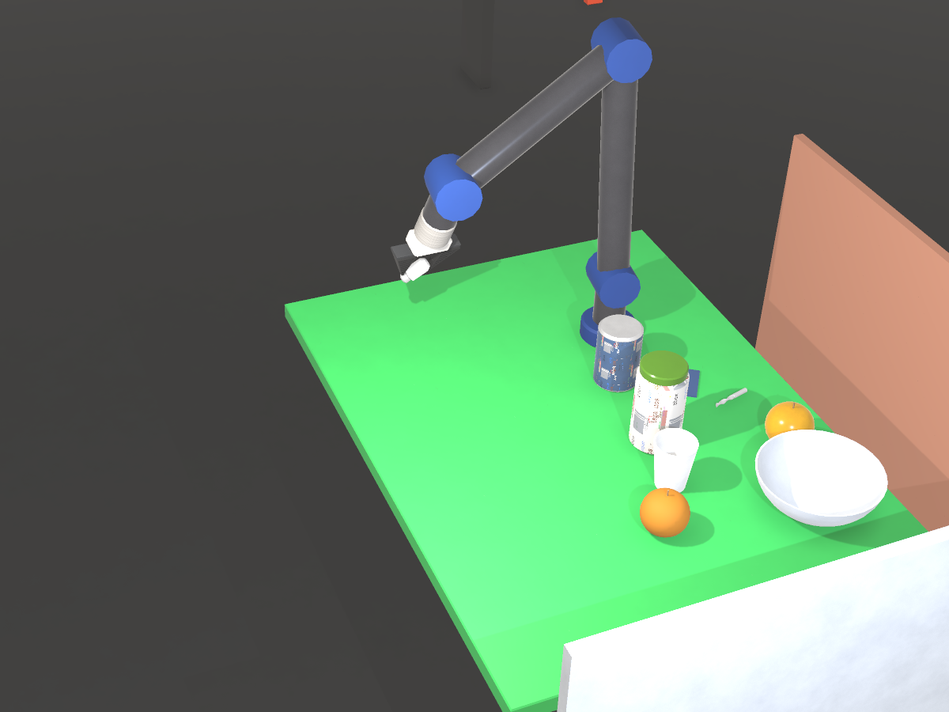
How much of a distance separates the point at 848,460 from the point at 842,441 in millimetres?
30

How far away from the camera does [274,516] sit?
127.80 inches

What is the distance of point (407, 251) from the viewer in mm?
2302

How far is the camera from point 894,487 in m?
2.809

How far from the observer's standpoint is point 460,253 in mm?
4117

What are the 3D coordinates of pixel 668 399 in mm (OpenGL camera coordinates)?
(294, -66, -2230)

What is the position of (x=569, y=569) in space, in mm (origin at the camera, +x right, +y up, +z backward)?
(134, -303, -2097)

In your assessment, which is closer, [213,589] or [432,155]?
[213,589]

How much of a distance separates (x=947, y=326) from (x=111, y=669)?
1701 millimetres

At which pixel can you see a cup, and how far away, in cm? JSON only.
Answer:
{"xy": [674, 457], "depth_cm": 217.6}

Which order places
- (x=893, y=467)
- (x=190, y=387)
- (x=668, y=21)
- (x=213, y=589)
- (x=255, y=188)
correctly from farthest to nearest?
(x=668, y=21)
(x=255, y=188)
(x=190, y=387)
(x=213, y=589)
(x=893, y=467)

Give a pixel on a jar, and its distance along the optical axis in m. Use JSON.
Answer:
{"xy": [658, 397], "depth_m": 2.229}

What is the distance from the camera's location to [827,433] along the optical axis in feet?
7.423

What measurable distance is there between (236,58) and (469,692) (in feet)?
9.392

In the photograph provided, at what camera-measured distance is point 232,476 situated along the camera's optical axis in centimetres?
334.5

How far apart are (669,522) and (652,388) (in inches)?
8.66

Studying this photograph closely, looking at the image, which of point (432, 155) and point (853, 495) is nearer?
point (853, 495)

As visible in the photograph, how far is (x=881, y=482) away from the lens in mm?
2191

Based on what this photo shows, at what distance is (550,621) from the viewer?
6.615ft
